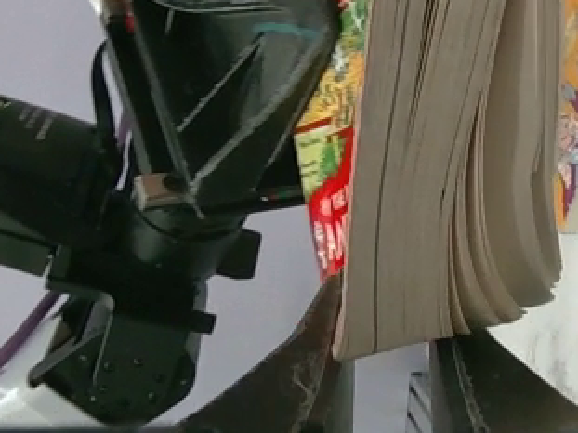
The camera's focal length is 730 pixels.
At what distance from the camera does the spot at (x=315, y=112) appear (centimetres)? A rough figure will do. 21 centimetres
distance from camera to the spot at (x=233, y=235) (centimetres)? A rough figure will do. 33 centimetres
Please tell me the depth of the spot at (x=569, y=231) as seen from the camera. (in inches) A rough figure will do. 17 inches
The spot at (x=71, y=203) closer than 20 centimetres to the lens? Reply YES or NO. NO
